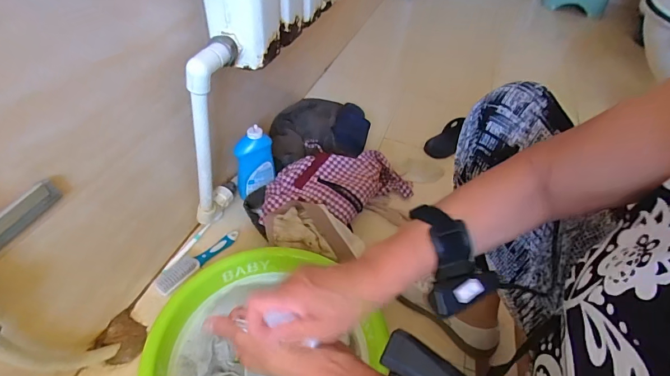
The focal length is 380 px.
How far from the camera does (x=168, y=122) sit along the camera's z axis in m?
0.63

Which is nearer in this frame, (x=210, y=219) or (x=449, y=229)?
(x=449, y=229)

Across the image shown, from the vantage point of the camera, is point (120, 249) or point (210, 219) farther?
point (210, 219)

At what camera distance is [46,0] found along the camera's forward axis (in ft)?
1.34

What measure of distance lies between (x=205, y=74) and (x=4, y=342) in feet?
1.32

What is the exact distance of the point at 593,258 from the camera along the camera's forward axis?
0.965 ft

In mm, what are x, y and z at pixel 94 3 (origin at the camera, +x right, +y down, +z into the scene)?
(-294, -225, 467)

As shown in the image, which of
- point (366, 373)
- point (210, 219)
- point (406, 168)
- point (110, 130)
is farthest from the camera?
point (406, 168)

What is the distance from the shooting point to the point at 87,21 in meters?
0.46

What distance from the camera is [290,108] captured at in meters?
1.09

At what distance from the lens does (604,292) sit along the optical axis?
0.27m

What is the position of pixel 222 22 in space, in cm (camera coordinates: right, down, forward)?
(-17.1, -25.3, 58.5)

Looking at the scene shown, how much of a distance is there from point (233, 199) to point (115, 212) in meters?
0.28

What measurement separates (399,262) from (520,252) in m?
0.20

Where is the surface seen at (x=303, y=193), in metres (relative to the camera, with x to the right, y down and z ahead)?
(-0.067, 0.013, 0.831)

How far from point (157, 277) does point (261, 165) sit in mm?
305

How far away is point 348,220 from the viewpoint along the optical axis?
0.82m

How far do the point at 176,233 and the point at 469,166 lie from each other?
0.58m

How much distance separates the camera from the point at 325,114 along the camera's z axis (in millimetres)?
1125

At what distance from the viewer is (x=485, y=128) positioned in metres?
0.47

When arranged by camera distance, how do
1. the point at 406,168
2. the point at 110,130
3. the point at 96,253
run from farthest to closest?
1. the point at 406,168
2. the point at 96,253
3. the point at 110,130

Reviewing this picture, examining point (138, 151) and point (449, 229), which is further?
point (138, 151)

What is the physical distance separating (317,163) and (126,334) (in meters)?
0.48
